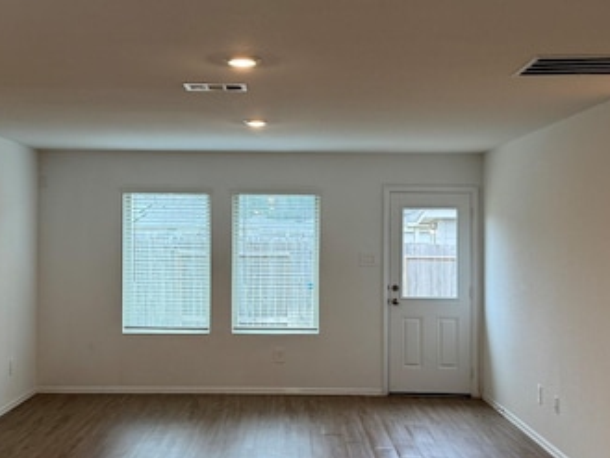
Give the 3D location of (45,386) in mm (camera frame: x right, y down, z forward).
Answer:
(-2524, 1530, 7340)

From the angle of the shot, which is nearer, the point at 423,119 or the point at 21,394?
the point at 423,119

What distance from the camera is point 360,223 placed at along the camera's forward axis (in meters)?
7.50

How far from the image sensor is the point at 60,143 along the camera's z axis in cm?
676

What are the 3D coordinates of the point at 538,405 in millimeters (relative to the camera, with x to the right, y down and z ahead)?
(1723, 1302, 5760)

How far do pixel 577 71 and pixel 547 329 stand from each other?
2.40 m

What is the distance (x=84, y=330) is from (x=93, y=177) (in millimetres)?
1498

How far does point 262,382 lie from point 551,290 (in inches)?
122

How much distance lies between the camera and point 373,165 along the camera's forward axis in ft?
24.7

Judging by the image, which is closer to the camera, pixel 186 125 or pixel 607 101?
pixel 607 101

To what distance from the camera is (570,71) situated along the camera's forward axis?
147 inches

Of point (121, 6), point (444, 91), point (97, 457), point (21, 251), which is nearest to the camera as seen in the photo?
point (121, 6)

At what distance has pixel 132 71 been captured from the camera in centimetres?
369

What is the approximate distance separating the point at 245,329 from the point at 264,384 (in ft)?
1.86

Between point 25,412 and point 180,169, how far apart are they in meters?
2.64

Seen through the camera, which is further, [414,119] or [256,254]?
[256,254]

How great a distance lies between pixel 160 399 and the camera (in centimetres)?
710

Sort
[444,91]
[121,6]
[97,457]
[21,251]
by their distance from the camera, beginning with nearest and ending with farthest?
1. [121,6]
2. [444,91]
3. [97,457]
4. [21,251]

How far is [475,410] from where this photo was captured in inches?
270

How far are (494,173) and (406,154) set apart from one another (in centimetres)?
87

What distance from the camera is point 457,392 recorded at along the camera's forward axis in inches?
295

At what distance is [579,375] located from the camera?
194 inches

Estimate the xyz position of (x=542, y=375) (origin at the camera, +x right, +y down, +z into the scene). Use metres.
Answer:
(1.73, 1.07, 5.68)
